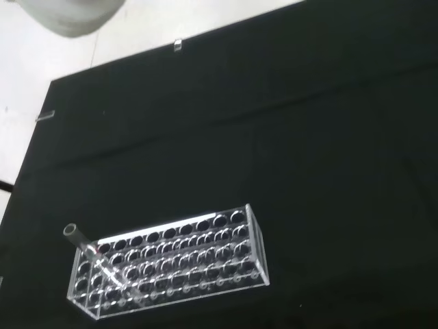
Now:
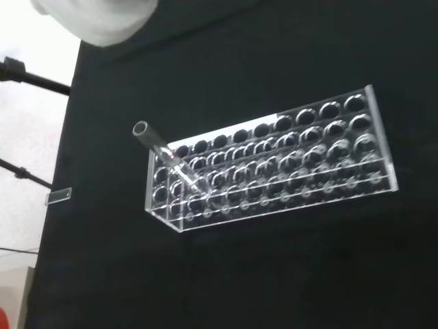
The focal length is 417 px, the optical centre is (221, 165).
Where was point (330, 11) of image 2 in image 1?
[232, 142]
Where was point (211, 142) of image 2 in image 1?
[129, 241]
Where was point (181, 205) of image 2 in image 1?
[99, 294]
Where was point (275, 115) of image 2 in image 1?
[181, 222]
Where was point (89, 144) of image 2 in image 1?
[24, 238]
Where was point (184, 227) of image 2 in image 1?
[101, 314]
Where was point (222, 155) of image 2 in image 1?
[138, 253]
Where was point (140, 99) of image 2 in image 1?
[76, 199]
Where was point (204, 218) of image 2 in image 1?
[119, 306]
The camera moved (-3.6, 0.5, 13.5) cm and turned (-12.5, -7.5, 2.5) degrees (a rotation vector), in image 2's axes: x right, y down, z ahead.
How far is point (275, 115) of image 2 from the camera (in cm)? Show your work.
Match in image 1: (181, 222)
Lens distortion: small
Without the rotation = (181, 222) rotated by (12.5, 7.5, -2.5) degrees = (237, 131)
Shift in x = 237 − 275 = -38 px
Pixels from centre = 237 − 221 = 16 px
Depth = (focal length × move right − pixels from centre × move ahead) ÷ shift = (417 × (-3.6) − 16 × 13.5) ÷ (-38) = (-1501.2 − 216) ÷ (-38) = -1717.2 ÷ (-38) = 45.2 cm
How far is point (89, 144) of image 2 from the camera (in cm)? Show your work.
Match in image 1: (24, 238)
Lens distortion: small
Without the rotation = (24, 238) rotated by (12.5, 7.5, -2.5) degrees = (91, 152)
Shift in y = 152 − 144 = 8 px, too small to triangulate
Estimated depth ≈ 64.6 cm
